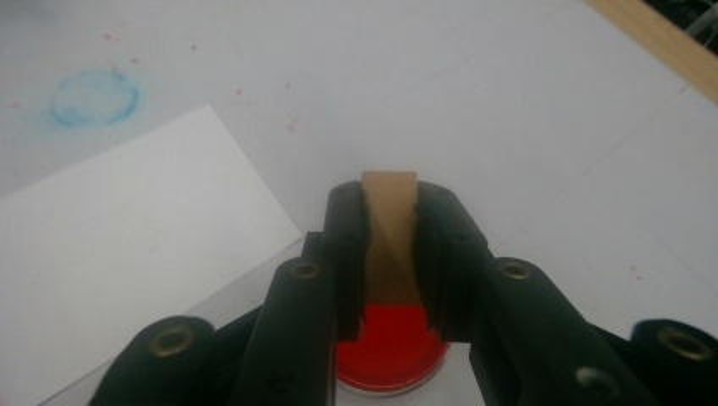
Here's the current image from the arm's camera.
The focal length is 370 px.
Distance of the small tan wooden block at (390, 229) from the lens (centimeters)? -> 10.1 cm
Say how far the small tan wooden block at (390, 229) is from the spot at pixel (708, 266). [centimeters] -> 25.2 cm
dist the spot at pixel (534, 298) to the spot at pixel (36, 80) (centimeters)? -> 29.4 cm
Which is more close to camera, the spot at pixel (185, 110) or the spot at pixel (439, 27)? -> the spot at pixel (185, 110)
